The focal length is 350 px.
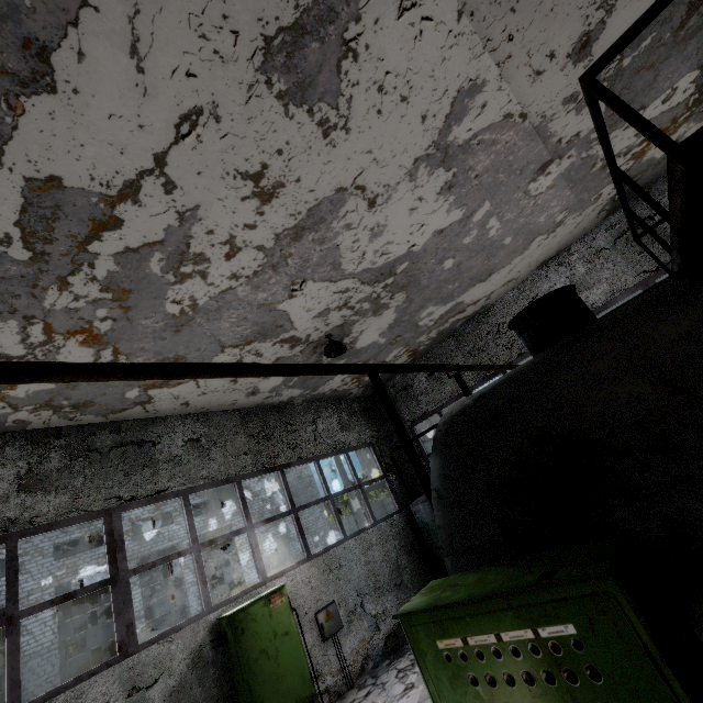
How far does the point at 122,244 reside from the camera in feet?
13.9

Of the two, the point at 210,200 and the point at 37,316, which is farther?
the point at 37,316

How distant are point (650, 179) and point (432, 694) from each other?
10.8m

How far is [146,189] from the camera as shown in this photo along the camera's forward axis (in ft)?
12.5

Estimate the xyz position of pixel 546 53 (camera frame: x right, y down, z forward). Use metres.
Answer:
(2.41, -3.69, 4.35)

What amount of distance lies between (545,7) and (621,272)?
275 inches

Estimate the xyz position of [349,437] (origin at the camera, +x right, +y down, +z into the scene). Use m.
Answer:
(-0.06, 2.96, 12.09)

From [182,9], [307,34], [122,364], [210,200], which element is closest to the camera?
[122,364]

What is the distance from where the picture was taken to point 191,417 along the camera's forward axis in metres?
8.89

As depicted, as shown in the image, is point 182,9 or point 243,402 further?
point 243,402

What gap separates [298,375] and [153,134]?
107 inches

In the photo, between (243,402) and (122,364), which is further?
(243,402)

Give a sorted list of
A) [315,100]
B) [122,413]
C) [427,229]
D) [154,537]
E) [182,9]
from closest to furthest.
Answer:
[182,9] < [315,100] < [427,229] < [122,413] < [154,537]

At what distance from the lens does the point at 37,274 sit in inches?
163

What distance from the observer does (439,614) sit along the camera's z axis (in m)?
2.00

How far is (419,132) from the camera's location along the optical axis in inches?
180

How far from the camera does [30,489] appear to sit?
6.24m

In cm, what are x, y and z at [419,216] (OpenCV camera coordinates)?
(116, -230, 602)

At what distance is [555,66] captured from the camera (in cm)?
456

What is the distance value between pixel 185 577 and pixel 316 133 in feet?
106

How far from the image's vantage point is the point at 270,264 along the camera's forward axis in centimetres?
554

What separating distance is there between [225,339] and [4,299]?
3.14m

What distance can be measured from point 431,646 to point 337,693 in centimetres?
782
